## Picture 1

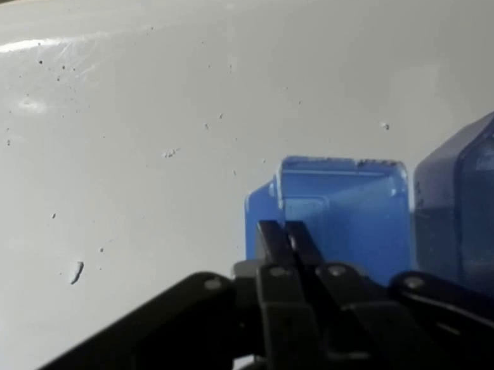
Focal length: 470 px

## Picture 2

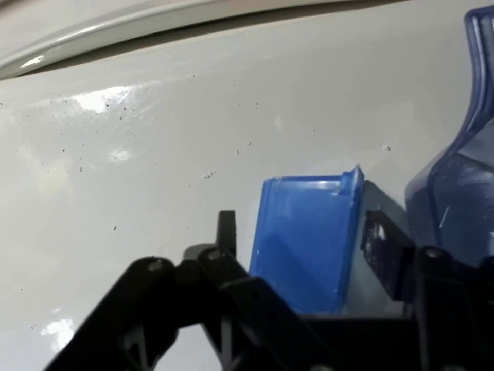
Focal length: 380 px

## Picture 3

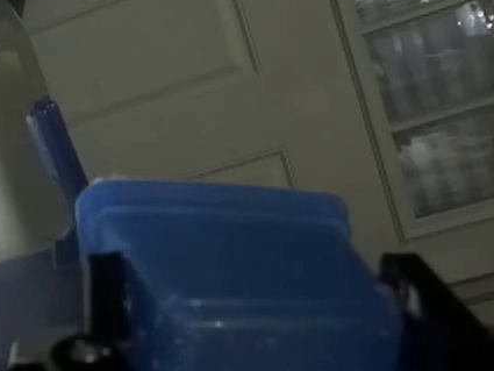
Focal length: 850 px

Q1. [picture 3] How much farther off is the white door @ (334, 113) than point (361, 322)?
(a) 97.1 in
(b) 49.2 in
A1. b

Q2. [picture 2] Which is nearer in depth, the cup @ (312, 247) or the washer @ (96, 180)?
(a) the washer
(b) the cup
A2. b

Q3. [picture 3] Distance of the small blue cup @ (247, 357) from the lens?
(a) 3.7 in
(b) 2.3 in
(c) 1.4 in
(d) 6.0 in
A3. d

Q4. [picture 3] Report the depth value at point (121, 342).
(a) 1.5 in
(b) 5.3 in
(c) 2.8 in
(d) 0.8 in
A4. b

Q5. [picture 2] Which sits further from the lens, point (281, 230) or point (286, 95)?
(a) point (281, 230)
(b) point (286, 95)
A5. b

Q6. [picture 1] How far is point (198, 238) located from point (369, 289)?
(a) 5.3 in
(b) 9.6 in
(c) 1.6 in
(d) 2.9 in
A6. a

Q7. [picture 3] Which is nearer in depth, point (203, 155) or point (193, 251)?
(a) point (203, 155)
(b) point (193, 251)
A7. b

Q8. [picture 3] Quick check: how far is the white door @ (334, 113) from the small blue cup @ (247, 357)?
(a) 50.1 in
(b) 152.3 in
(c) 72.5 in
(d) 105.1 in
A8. a

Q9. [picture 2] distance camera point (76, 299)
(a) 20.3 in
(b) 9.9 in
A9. b

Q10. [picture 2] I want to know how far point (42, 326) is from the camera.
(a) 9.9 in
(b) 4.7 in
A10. a

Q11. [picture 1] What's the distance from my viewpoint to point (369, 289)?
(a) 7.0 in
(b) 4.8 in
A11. b

